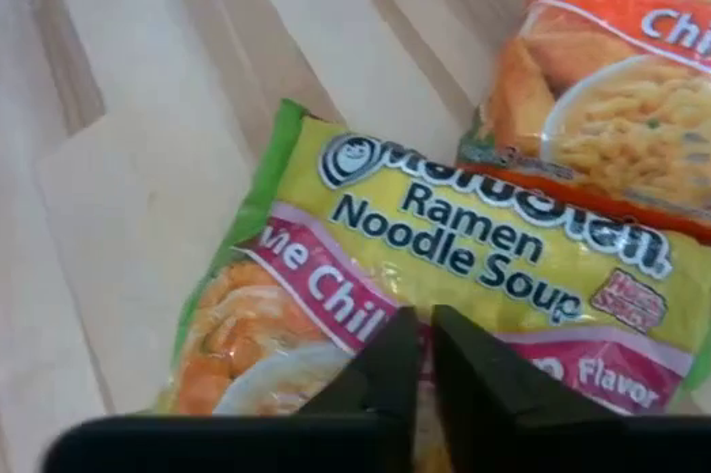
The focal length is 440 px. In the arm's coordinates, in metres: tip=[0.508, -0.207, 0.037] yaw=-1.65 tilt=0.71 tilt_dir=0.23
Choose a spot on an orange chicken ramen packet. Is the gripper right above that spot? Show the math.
Orange chicken ramen packet: at (670, 94)
Going straight down, the gripper lands at: (450, 343)
Offset right in the image ≈ 0.066 m
Offset up in the image ≈ 0.058 m
Image right, in the arm's axes = (cos(yaw), sin(yaw)) = (cos(-1.65), sin(-1.65)) = (-0.079, -0.997)
Image up, in the arm's axes = (-sin(yaw), cos(yaw)) = (0.997, -0.079)
Move = offset right × image right + offset up × image up = 0.066 × (-0.079, -0.997) + 0.058 × (0.997, -0.079) = (0.053, -0.070) m
Goal = tip + move = (0.508, -0.207) + (0.053, -0.070) = (0.561, -0.277) m
Distance to move = √(0.053² + (-0.070)²) = 0.088 m
Lined up (within 0.02 m)? 0.088 ≥ 0.02, so no
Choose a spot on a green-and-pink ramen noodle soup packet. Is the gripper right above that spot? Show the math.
Green-and-pink ramen noodle soup packet: at (496, 252)
Going straight down, the gripper lands at: (450, 343)
Offset right in the image ≈ 0.018 m
Offset up in the image ≈ 0.016 m
Image right, in the arm's axes = (cos(yaw), sin(yaw)) = (cos(-1.65), sin(-1.65)) = (-0.079, -0.997)
Image up, in the arm's axes = (-sin(yaw), cos(yaw)) = (0.997, -0.079)
Move = offset right × image right + offset up × image up = 0.018 × (-0.079, -0.997) + 0.016 × (0.997, -0.079) = (0.015, -0.019) m
Goal = tip + move = (0.508, -0.207) + (0.015, -0.019) = (0.523, -0.226) m
Distance to move = √(0.015² + (-0.019)²) = 0.024 m
Lined up (within 0.02 m)? 0.024 ≥ 0.02, so no
